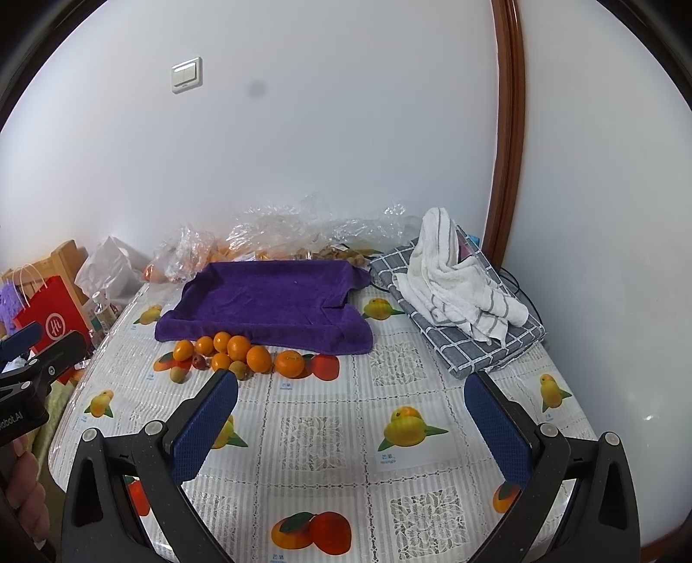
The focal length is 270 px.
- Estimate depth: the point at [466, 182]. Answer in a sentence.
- The point at [466, 182] is at a depth of 59.4 cm.
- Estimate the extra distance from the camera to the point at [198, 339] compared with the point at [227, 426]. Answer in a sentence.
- The point at [198, 339] is farther from the camera than the point at [227, 426] by 9.1 cm.
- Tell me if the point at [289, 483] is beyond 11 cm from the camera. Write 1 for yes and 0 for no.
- 1
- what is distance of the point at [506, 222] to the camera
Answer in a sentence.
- The camera sees the point at [506, 222] at a depth of 60.0 cm.
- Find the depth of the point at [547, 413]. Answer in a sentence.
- The point at [547, 413] is at a depth of 28.4 cm.
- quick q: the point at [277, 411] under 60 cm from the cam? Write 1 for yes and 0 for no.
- 1
